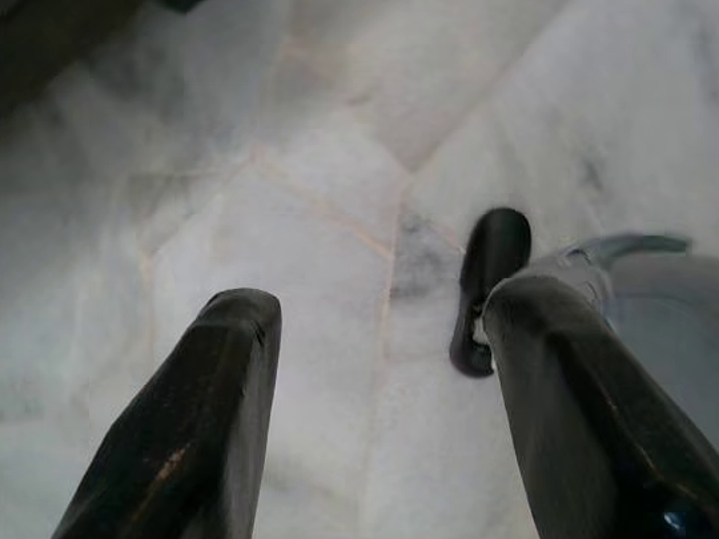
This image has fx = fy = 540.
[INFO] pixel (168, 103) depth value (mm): 625
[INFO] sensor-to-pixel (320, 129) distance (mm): 616
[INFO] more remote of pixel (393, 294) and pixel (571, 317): pixel (393, 294)
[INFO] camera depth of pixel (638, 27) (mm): 603
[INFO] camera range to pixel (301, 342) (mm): 634
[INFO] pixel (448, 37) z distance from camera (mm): 607
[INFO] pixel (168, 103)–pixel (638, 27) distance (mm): 534
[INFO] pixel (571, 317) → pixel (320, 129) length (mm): 567
